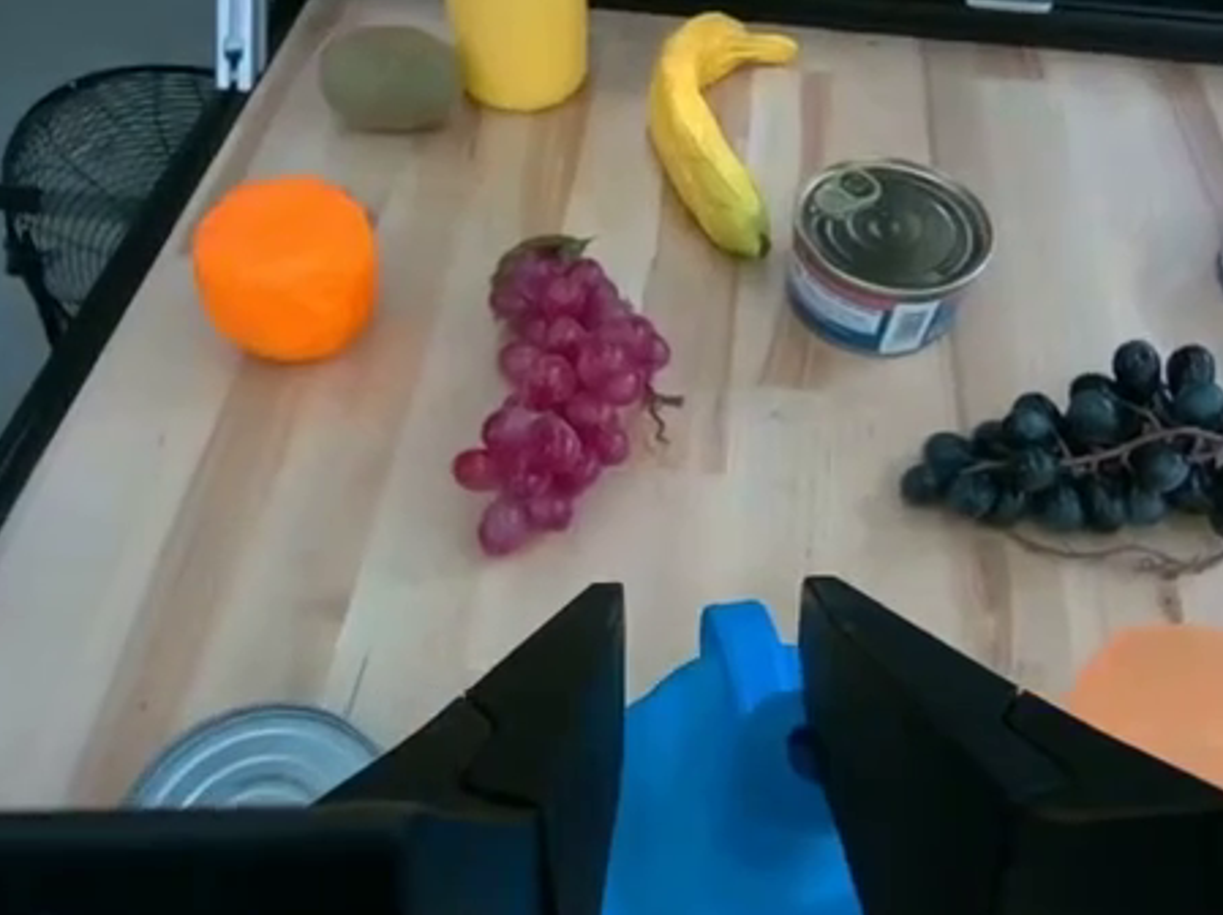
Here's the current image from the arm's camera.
Input: Reading this image like a line of English text, which would you reach first, the blue bottle seen at (725, 897) or the orange seen at (284, 257)?
Output: the orange
Input: If we keep only the pixel columns to the right of the blue bottle seen at (725, 897)'s center, is the orange seen at (284, 257)'s center kept?
Output: no
Input: With depth measured from the camera, does `depth(the orange seen at (284, 257)) < depth(the blue bottle seen at (725, 897))` hold?
Output: no
Input: In OpenGL-style texture coordinates with v = 0 at the bottom of the image, which has the greater v, the blue bottle seen at (725, 897) or the orange seen at (284, 257)?
Output: the orange
Input: Would a stick that only spans the distance from the camera to the orange seen at (284, 257) be long enough to touch the blue bottle seen at (725, 897) from the camera?
Output: yes
